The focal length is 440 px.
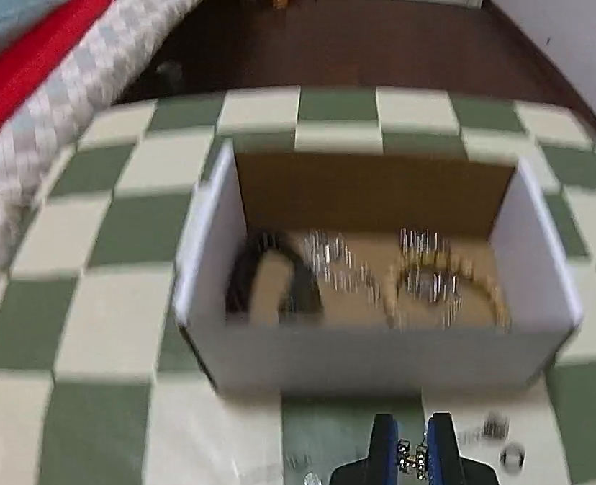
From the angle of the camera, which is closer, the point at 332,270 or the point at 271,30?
the point at 332,270

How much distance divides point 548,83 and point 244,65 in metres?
1.142

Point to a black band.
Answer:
[269, 283]

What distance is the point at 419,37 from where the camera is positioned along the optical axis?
168.5cm

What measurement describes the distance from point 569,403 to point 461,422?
7.1cm

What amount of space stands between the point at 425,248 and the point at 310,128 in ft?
0.563

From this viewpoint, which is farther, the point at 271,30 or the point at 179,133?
the point at 271,30

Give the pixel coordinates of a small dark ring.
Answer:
(512,457)

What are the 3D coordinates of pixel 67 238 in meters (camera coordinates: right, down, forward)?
(-0.190, -0.010, 0.325)

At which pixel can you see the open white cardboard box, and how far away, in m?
(377,348), 0.189 m

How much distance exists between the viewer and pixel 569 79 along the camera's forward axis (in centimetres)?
130.2

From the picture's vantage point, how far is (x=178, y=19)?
0.845 meters

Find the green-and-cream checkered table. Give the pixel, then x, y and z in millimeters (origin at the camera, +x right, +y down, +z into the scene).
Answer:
(118, 434), at (-107, 101, 218)

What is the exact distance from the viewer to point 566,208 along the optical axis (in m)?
0.319

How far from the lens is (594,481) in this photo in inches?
6.86

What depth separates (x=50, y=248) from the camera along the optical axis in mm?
320

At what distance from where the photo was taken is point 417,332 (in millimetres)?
176

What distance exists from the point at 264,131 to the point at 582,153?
31.5 centimetres

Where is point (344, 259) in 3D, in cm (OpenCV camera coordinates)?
(3.0, 1.1, 28.8)

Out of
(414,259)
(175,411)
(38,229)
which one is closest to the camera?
(175,411)

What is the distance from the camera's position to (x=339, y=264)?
0.937 feet

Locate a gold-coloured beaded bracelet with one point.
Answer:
(453, 283)

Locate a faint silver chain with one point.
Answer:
(283, 467)
